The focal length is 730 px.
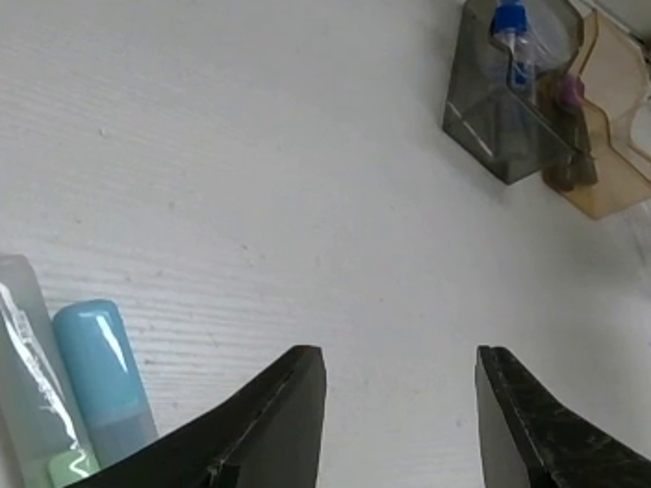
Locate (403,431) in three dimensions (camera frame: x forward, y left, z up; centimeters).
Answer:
(37.3, -4.1, -9.8)

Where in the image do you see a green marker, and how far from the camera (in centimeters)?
(13, 375), 26.2 centimeters

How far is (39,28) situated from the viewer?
1.088 feet

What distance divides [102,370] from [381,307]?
0.166 metres

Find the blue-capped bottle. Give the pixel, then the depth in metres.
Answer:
(510, 23), 0.505 metres

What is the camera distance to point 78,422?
0.268 metres

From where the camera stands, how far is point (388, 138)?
45.8cm

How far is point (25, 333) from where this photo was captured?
270mm

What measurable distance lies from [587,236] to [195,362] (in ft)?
1.255

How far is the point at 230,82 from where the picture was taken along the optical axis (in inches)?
15.38

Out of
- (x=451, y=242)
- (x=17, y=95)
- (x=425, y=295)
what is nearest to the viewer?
(x=17, y=95)

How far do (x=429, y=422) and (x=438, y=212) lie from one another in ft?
0.458

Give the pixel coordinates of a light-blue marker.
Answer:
(102,381)

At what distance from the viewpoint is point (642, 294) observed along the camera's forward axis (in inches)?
24.02

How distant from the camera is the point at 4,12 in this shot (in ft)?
1.063

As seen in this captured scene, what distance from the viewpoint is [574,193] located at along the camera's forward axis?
22.57 inches

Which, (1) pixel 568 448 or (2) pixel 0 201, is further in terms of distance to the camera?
(2) pixel 0 201

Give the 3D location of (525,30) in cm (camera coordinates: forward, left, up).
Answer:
(50.6, -14.2, 15.1)

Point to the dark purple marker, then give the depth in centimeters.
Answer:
(570, 95), 53.6 centimeters

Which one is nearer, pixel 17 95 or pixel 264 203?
pixel 17 95

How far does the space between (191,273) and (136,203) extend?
0.125 ft
